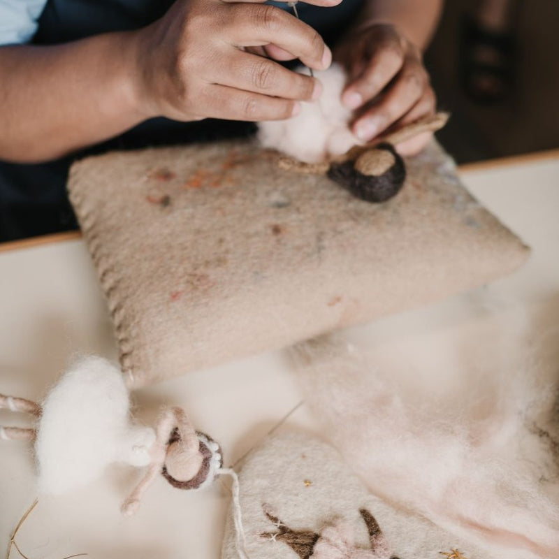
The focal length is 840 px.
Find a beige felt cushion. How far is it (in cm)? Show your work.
Position in the image: (267, 249)
Edge pixels: (93, 256), (519, 242)
Span in pixels = sqrt((519 - 93)^2 + (256 - 242)^2) = 426 px
Real span: about 24.0 cm
Depth = focal length * real span / span in pixels = 840 * 24.0 / 426 = 47.3 cm
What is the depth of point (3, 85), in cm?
48.8
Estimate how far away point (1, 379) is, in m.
0.450
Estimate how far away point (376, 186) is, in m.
0.469
